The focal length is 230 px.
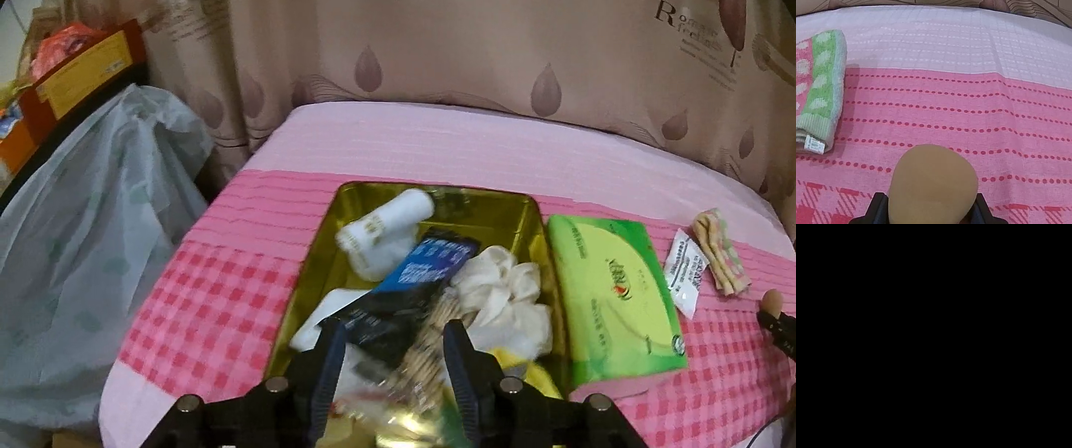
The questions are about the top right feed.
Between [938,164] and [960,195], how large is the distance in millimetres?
16

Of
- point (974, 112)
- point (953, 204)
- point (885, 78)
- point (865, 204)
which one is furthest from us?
point (885, 78)

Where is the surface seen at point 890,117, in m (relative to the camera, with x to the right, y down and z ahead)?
(-0.033, 0.004, 0.167)

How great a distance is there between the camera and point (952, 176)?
9.3cm

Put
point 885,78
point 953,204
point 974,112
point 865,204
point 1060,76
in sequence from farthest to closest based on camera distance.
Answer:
point 1060,76, point 885,78, point 974,112, point 865,204, point 953,204

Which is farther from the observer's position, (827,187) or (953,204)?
(827,187)

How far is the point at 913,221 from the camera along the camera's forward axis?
0.277 ft

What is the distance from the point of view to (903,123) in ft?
0.535

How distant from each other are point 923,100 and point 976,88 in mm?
49

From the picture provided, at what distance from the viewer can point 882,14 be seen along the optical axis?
331 millimetres

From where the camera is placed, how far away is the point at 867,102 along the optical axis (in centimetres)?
17.9

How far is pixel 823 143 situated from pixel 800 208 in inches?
1.72

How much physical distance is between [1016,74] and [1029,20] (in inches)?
7.54

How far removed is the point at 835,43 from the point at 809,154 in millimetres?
98

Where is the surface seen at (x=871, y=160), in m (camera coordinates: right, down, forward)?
(-0.041, 0.031, 0.138)

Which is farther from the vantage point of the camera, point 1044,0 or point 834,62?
point 1044,0

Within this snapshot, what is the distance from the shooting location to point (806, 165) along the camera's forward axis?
13.3 centimetres

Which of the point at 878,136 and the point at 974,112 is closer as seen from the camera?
the point at 878,136

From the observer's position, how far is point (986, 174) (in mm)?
134

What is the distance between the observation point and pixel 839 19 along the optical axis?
330mm

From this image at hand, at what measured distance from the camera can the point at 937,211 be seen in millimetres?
86

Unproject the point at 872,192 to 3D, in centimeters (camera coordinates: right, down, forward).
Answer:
(-3.6, 4.6, 12.2)

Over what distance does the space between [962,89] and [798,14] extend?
0.382 meters
